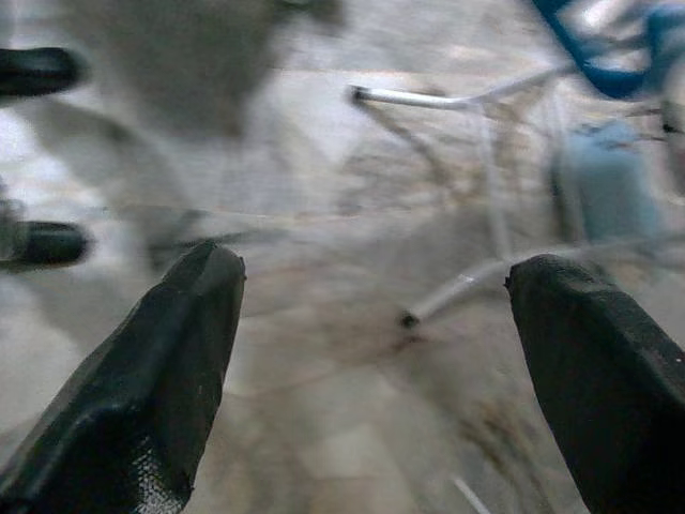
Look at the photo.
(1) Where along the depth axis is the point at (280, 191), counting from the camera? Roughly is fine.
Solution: 83 cm.
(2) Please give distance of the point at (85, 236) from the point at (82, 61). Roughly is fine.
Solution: 29 cm.
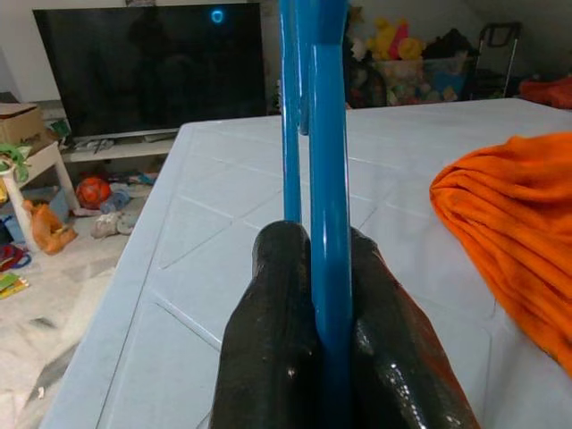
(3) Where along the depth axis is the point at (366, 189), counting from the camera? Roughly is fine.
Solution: 39 cm.
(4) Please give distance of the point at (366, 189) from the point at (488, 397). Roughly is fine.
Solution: 25 cm.
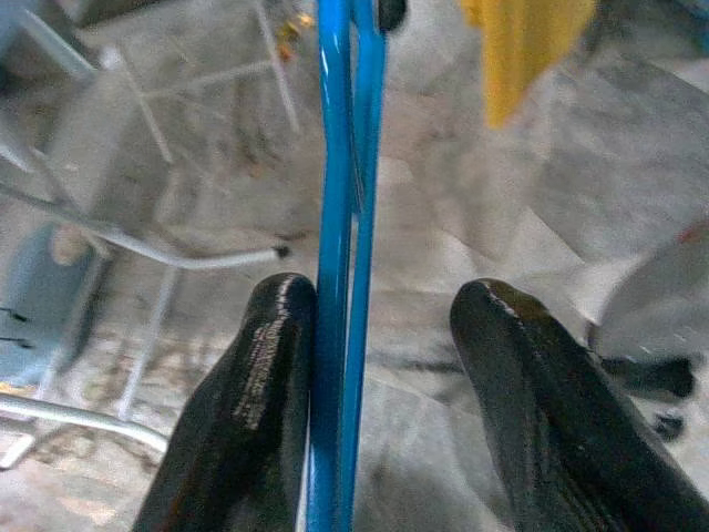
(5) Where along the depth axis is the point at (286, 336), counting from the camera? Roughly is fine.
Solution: 7 cm.
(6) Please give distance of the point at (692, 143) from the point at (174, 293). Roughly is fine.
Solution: 111 cm.
